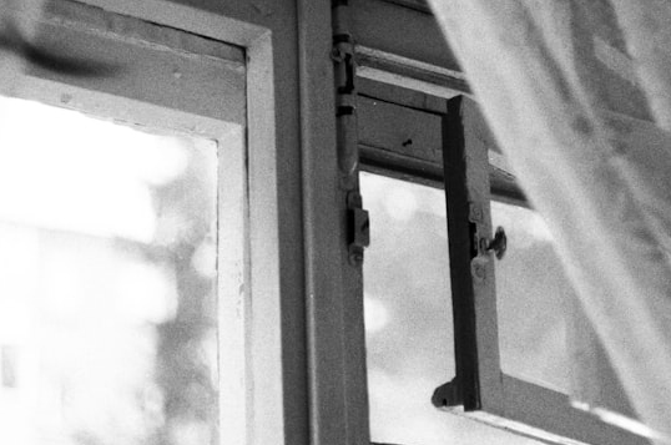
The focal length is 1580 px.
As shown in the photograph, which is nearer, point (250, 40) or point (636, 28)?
point (636, 28)

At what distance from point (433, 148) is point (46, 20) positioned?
0.51 m

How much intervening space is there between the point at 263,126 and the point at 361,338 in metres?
0.27

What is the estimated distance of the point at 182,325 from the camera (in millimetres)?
1714

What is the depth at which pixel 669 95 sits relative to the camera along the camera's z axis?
1.35 metres

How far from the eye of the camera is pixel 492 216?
1930 mm

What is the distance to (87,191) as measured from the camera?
1712 millimetres

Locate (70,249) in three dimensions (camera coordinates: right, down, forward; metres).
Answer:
(-0.27, 0.03, 1.66)

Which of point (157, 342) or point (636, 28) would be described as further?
point (157, 342)

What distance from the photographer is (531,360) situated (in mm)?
1913

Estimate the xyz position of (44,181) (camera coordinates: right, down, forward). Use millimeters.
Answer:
(-305, -43, 1686)

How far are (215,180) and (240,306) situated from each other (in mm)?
166

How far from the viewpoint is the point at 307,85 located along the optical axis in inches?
71.6

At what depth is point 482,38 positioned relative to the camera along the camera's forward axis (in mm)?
1319

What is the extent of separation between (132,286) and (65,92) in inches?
8.8

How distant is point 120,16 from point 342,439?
0.53 meters

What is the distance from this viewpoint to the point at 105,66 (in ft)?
5.59

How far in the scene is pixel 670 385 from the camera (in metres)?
1.26

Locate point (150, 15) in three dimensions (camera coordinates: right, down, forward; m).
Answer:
(-0.21, -0.23, 1.78)

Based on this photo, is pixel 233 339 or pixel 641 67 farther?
pixel 233 339

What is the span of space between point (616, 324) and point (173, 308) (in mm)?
602
